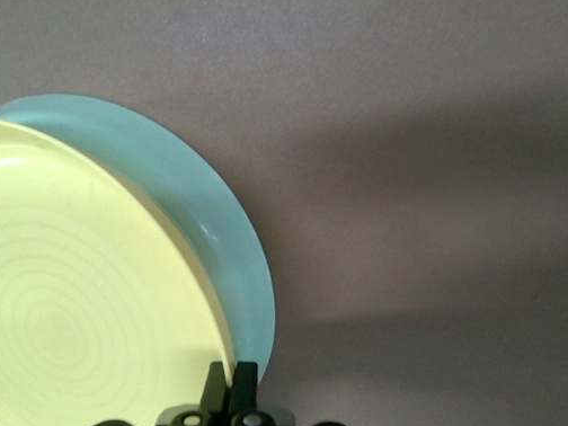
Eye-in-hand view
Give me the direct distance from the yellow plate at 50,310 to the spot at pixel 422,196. 160 millimeters
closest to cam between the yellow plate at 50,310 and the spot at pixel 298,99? the spot at pixel 298,99
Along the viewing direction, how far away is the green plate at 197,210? 165 millimeters
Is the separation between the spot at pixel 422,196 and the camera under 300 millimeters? yes
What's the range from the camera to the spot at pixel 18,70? 176 millimeters
